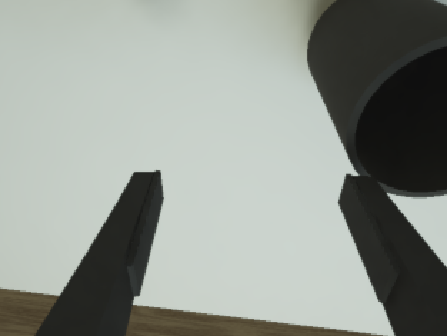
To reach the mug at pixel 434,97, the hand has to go right.
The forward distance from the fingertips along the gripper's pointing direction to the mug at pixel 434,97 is 0.055 m.
